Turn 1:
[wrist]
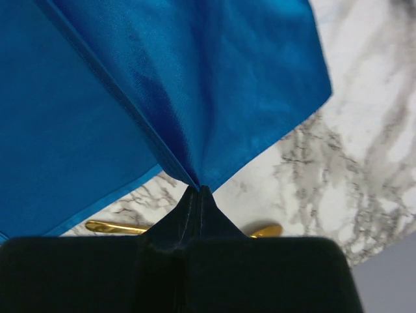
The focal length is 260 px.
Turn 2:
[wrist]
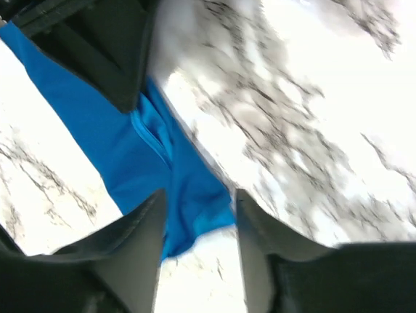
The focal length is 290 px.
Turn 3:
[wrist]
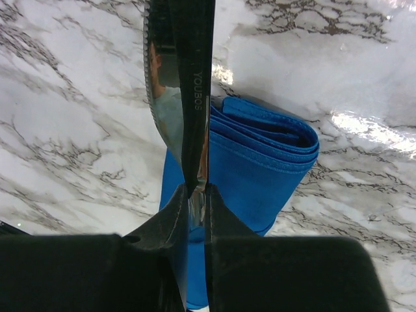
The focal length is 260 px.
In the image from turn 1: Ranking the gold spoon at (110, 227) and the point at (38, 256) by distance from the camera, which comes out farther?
the gold spoon at (110, 227)

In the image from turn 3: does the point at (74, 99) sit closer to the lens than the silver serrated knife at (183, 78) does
no

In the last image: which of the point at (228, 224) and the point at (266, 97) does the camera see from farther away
the point at (266, 97)

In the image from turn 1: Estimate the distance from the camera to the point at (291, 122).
22.9 centimeters

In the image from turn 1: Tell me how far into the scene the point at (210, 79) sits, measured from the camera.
19.7 centimeters

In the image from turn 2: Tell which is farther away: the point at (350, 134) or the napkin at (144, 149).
the napkin at (144, 149)

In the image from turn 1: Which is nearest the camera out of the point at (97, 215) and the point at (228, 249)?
the point at (228, 249)

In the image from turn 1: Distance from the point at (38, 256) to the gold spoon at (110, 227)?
21.8 centimeters

